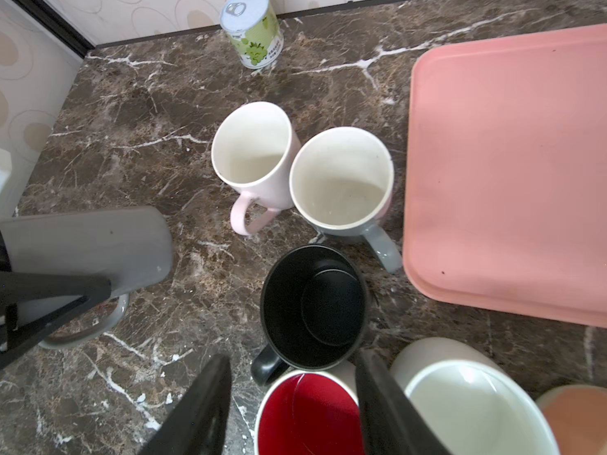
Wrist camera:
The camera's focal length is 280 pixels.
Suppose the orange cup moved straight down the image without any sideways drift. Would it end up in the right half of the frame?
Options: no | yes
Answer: yes
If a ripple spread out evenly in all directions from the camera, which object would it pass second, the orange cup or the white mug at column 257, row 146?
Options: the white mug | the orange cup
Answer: the white mug
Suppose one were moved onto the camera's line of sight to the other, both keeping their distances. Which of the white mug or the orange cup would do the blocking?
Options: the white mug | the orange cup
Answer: the orange cup
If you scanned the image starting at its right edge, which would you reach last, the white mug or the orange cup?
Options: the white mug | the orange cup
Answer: the white mug
